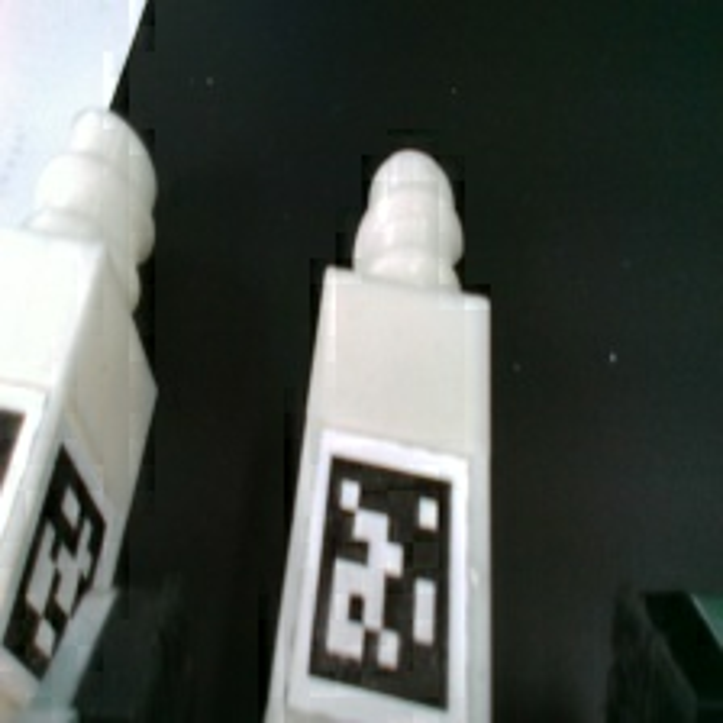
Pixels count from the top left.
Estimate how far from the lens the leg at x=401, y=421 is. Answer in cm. Roughly 8.5 centimeters.
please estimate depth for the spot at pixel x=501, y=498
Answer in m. Roughly 0.114 meters.
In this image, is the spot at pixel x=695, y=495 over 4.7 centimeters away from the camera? Yes.
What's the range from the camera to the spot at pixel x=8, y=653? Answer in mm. Roughly 76 millimeters.
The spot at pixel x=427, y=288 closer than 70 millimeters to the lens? No.
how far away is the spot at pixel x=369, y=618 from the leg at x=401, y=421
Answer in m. Roughly 0.020 meters.
